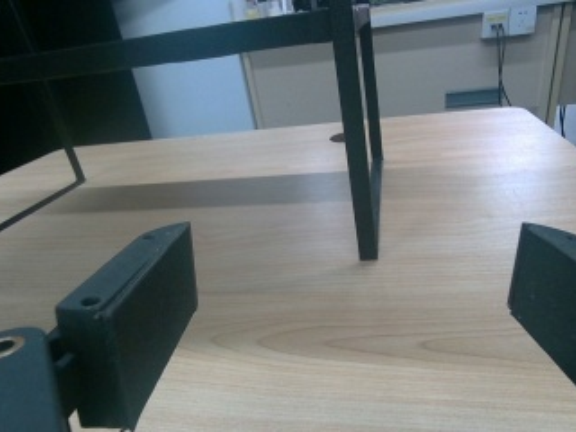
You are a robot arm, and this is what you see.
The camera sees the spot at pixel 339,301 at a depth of 23 cm.
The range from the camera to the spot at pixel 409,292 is 22 cm.
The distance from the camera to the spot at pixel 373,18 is 147 cm.
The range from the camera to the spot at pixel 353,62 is 20 cm.
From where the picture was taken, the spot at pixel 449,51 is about 145 cm away.
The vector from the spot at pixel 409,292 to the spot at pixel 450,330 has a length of 4 cm.
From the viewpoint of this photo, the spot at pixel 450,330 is 19 cm away.
